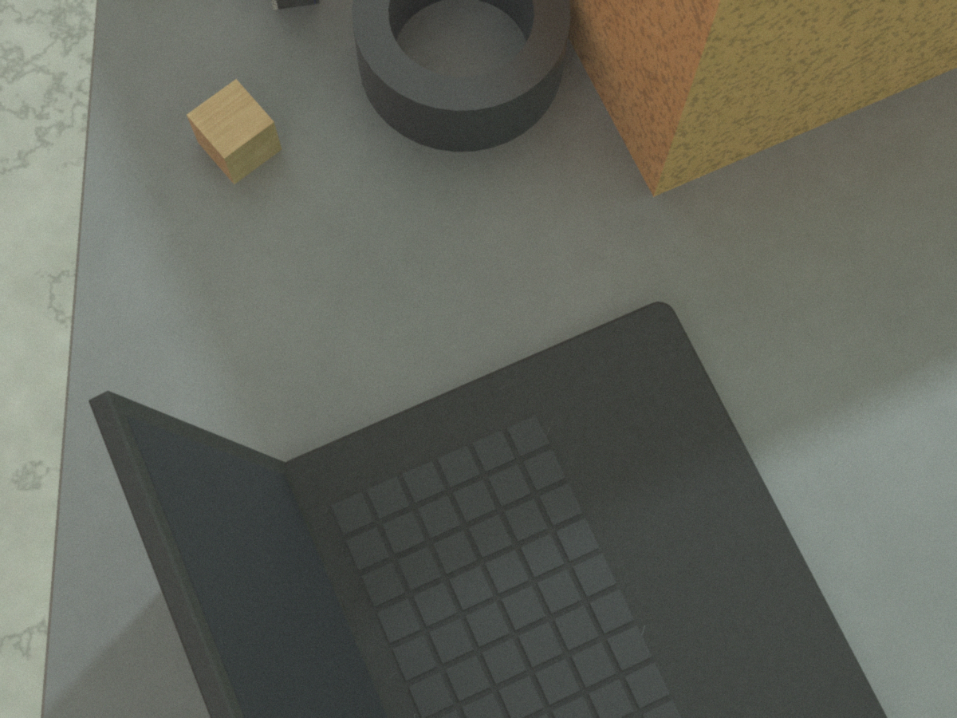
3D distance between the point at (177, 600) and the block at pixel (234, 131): 31.3 centimetres
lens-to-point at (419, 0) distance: 74.5 centimetres
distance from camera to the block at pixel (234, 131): 69.6 centimetres
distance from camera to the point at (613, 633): 64.4 centimetres
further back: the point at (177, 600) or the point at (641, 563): The point at (641, 563)
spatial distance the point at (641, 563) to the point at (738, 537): 5.0 centimetres
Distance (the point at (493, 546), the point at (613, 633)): 7.1 centimetres
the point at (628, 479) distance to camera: 66.6 centimetres
